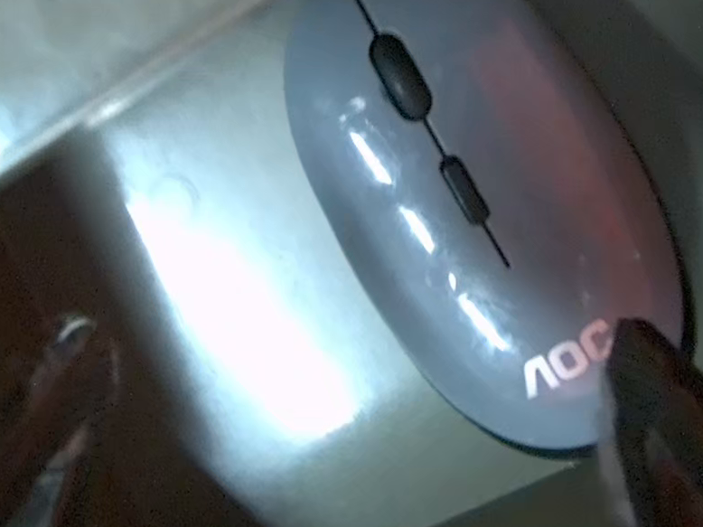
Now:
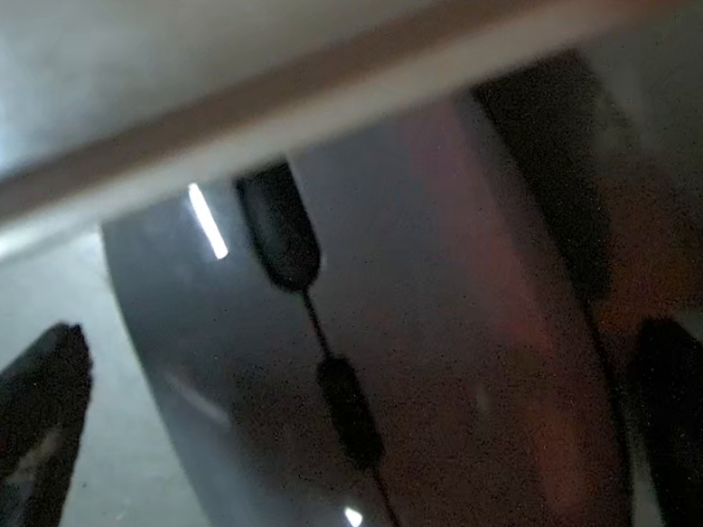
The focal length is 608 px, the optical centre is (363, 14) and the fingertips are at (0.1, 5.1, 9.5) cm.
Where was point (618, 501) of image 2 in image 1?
[670, 263]
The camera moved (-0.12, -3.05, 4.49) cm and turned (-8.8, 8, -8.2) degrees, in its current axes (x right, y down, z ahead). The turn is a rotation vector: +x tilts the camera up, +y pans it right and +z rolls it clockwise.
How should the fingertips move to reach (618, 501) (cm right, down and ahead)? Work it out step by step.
Match in image 1: (670, 263)
Lens distortion: small
Without the rotation = (670, 263) rotated by (8.8, -8, 8.2) degrees = (530, 181)
Parallax in y = 181 - 501 = -320 px
Pixels from centre = 181 - 14 = 167 px
Depth = (focal length * move down - pixels from centre * move ahead) / parallax = (608 * (-3.05) - 167 * 4.49) / (-320) = (-1854.4 - 749.83) / (-320) = -2604.23 / (-320) = 8.1 cm
Right of the camera ~ 3.4 cm
Down from the camera ~ 6.1 cm
Offset = (right, down, depth) - fingertips = (3.4, 6.1, 8.1) - (0.1, 5.1, 9.5) = (3.3, 1.0, -1.4) cm
Is that point where the fingertips would close? maybe
